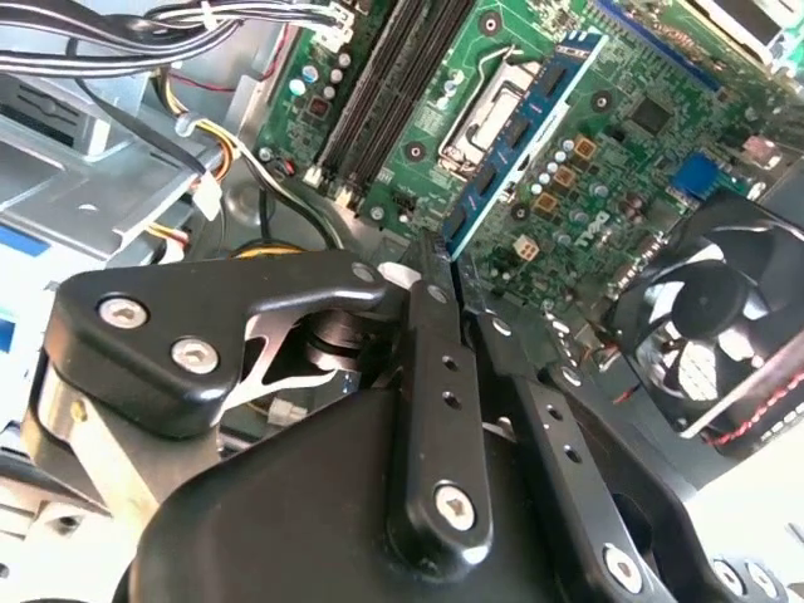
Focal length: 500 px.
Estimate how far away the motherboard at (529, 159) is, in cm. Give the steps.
True size ≈ 27.0 cm
Edges: (283, 159), (783, 159)
Apparent size = 783 - 283 = 500 px
Depth = focal length · true size / apparent size = 500 · 27.0 / 500 = 27.0 cm
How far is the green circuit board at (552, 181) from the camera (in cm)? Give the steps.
True size ≈ 16.1 cm
Edges: (489, 287), (637, 39)
Apparent size = √((637 - 489)² + (287 - 39)²) = 289 px
Depth = focal length · true size / apparent size = 500 · 16.1 / 289 = 27.9 cm
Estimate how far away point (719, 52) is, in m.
0.209
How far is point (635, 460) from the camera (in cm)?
10.0
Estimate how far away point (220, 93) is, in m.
0.277
